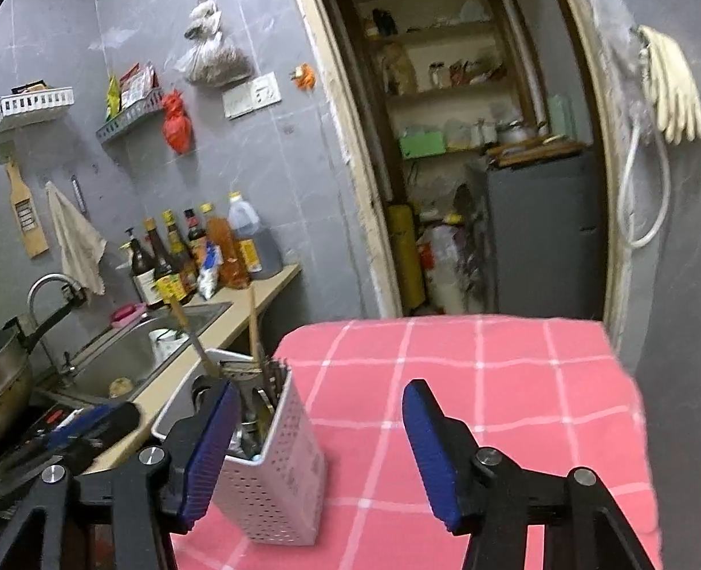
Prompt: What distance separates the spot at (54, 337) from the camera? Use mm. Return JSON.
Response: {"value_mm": 713}

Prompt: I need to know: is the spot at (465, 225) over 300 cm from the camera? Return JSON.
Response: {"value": false}

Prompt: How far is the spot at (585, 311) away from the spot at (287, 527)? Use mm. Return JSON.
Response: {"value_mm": 1415}

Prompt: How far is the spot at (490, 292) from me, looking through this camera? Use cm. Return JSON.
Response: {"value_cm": 153.3}

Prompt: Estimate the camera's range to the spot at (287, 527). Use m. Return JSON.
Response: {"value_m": 0.245}

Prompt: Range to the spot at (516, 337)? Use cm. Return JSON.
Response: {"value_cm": 46.5}

